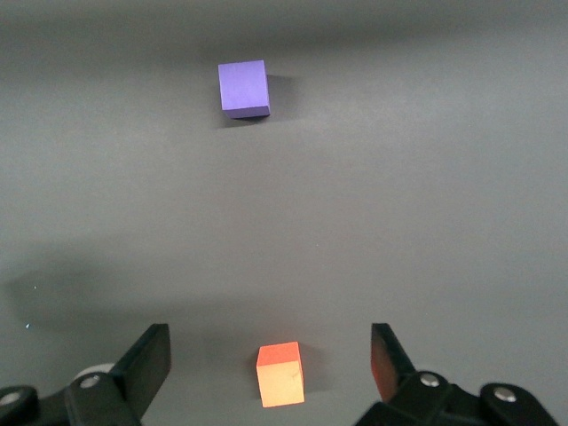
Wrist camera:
<question>How wide is the orange block located at (280,374) where the fingers would close on it? A rough figure will do.</question>
<answer>65 millimetres.</answer>
<question>I'd like the distance from the camera to the orange block located at (280,374). A rough figure will do.</question>
<answer>487 millimetres.</answer>
<question>Find the distance between the purple block located at (243,88) and the orange block located at (280,374). A rough figure will do.</question>
<answer>398 millimetres.</answer>
